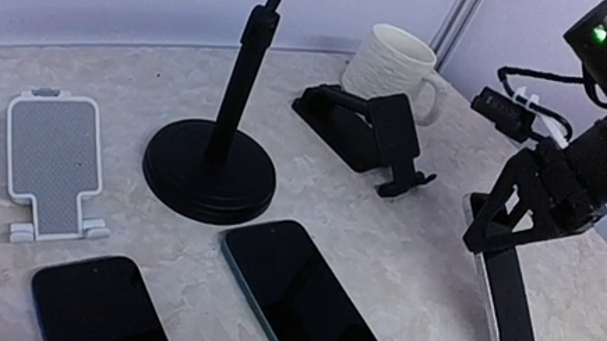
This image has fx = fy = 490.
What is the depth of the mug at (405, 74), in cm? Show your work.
True span ≈ 11.7 cm
Edges: (357, 52), (446, 93)
Span in the image = √((446 − 357)² + (93 − 52)²) = 98 px
Distance from the camera = focal length × true span ÷ span in the image = 490 × 11.7 ÷ 98 = 58.5 cm
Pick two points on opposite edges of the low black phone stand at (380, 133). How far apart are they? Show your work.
True span ≈ 14.5 cm
Edges: (332, 85), (429, 182)
Span in the image = √((429 − 332)² + (182 − 85)²) = 137 px
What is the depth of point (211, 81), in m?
0.52
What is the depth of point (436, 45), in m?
0.86
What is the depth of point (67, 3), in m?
0.47
